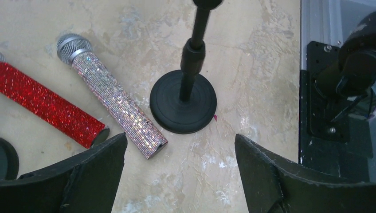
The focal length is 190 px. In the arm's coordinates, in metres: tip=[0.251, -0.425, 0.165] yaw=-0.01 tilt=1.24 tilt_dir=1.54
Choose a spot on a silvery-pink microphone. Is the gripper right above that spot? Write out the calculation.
Silvery-pink microphone: pixel (113, 98)
Where the gripper would land: (178, 162)
Error right in the picture ≈ -0.095 m
Error up in the picture ≈ 0.082 m
Picture right, in the arm's axes = (cos(yaw), sin(yaw)) = (cos(-0.01), sin(-0.01)) = (1.000, -0.010)
Picture up, in the arm's axes = (-sin(yaw), cos(yaw)) = (0.010, 1.000)
Move = error right · picture right + error up · picture up = -0.095 · (1.000, -0.010) + 0.082 · (0.010, 1.000) = (-0.094, 0.083) m
Goal = tip + move = (0.251, -0.425) + (-0.094, 0.083) = (0.157, -0.342) m
Distance to move = √((-0.094)² + 0.083²) = 0.125 m
Lined up (within 0.02 m)? 0.125 ≥ 0.02, so no
